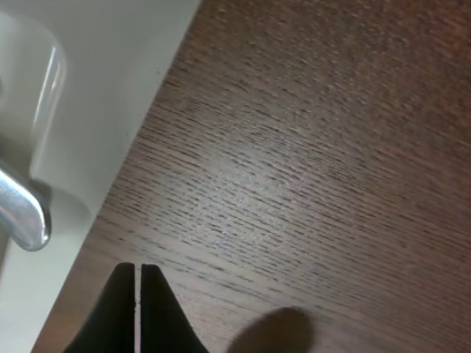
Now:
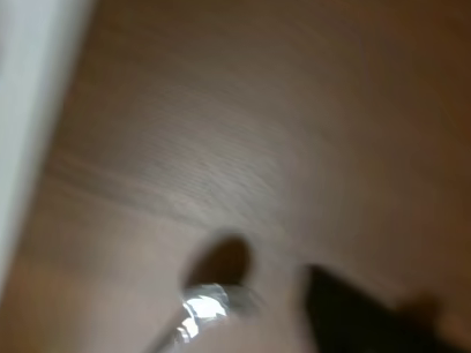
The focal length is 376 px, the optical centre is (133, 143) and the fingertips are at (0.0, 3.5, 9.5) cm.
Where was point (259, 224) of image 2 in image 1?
[336, 308]
